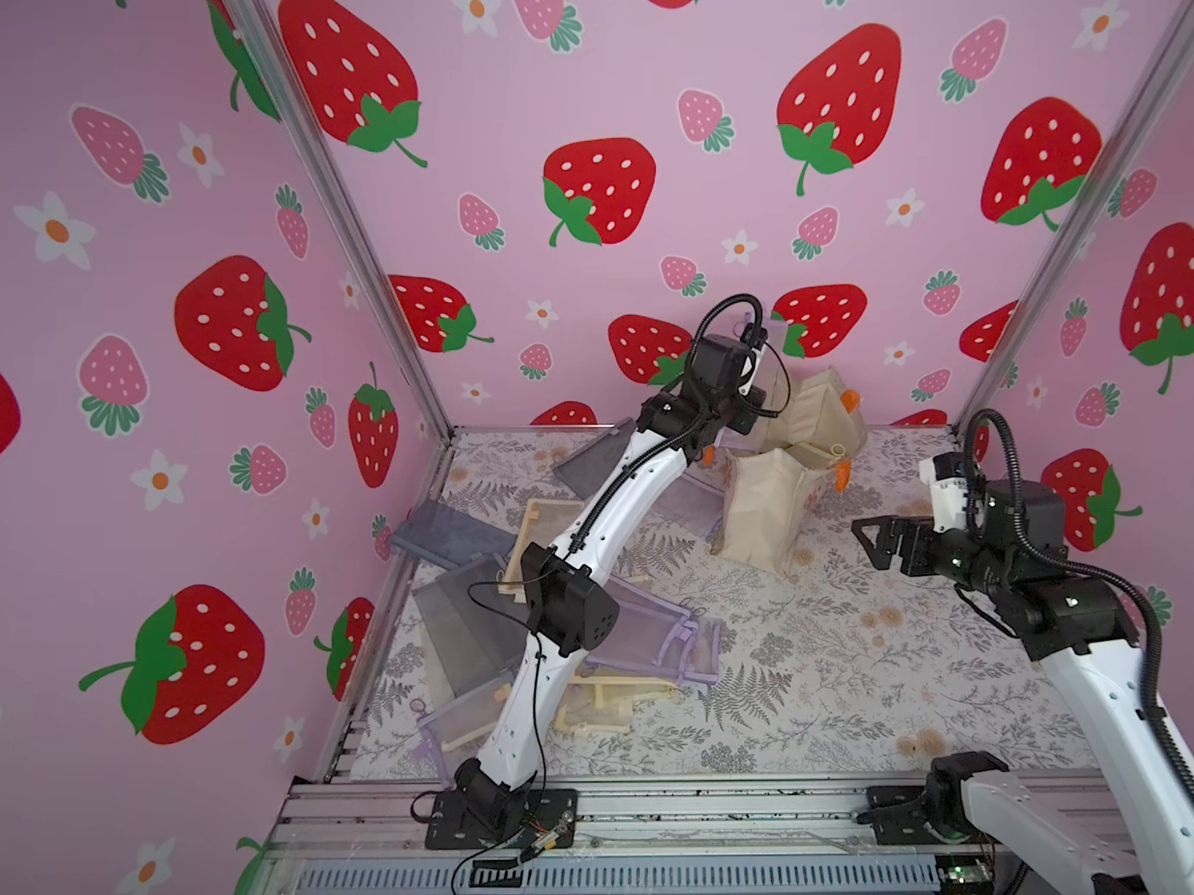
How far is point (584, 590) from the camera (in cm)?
55.3
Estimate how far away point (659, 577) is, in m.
1.001
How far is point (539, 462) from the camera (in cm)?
118.1
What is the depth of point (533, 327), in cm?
107.4
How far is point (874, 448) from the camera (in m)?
1.206
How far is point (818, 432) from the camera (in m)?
1.141
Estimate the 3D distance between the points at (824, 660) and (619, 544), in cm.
48.5
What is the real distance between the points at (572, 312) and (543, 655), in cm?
68.6
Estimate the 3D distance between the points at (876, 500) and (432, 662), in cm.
87.8
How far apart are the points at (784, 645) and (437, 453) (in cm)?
88.0
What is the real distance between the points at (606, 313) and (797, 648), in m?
0.710
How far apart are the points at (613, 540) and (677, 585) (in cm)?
42.6
